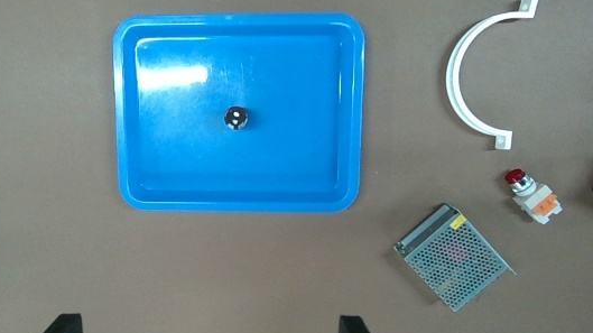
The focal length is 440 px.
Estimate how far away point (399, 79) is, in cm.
59.8
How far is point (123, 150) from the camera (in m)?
0.603
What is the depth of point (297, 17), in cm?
56.3
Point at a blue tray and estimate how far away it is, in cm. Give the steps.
Pixel: (135, 126)
Edges: (117, 113), (362, 113)
Apparent size = 362 − 117 = 245 px
Actual size ≈ 33.3 cm
Distance from the camera = focal length × actual size ÷ apparent size = 440 × 33.3 ÷ 245 = 59.8 cm
